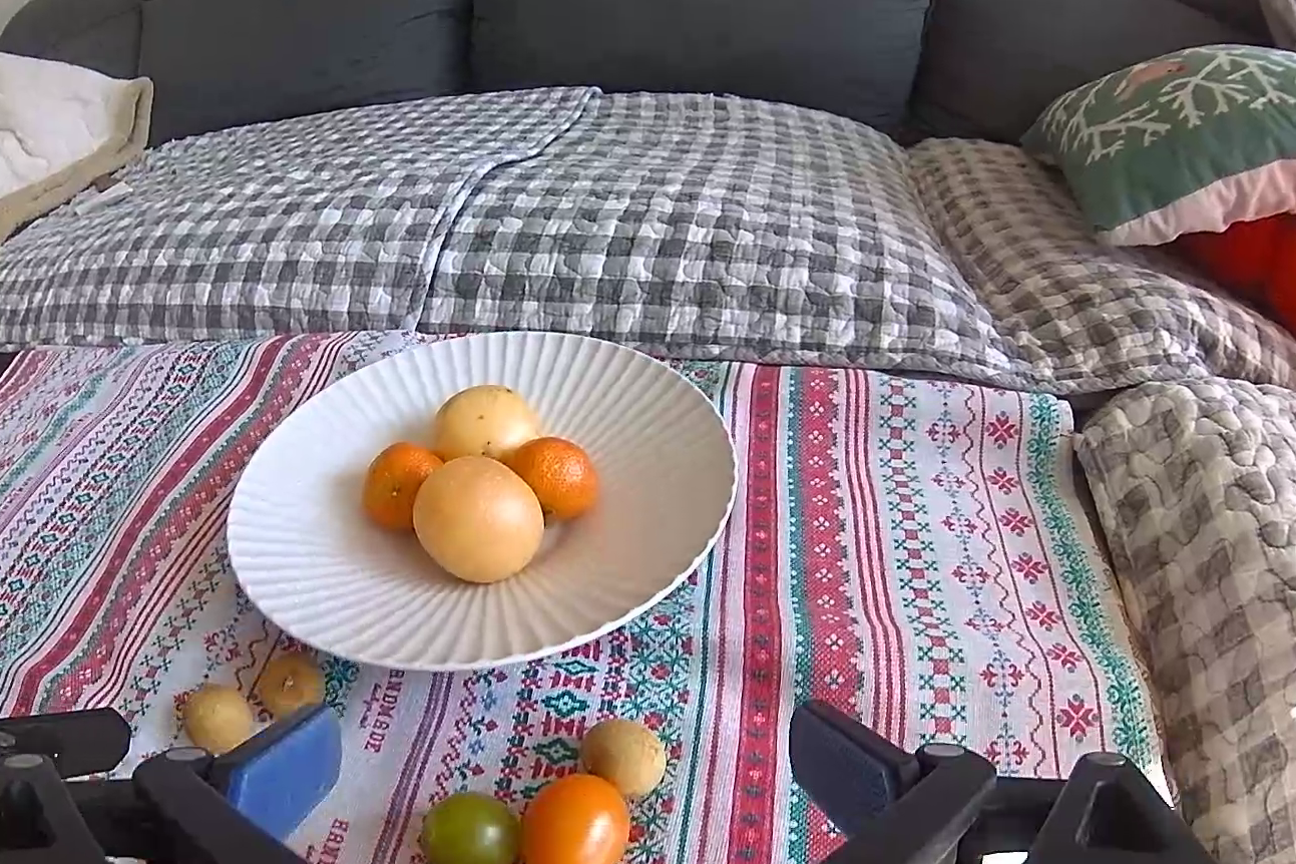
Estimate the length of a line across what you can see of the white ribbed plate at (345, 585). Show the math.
Actual size ≈ 20.7 cm
Opposite edges: (231, 555), (732, 447)
Size in the image = √((732 - 231)² + (555 - 447)²) = 513 px
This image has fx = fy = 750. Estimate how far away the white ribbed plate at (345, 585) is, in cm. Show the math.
Distance from the camera = focal length × actual size / size in the image = 750 × 20.7 / 513 = 30.3 cm
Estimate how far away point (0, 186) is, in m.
0.821
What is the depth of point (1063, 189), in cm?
52.6
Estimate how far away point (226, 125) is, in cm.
88.8
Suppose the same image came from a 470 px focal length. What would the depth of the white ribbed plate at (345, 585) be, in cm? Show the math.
Distance from the camera = focal length × actual size / size in the image = 470 × 20.7 / 513 = 19.0 cm
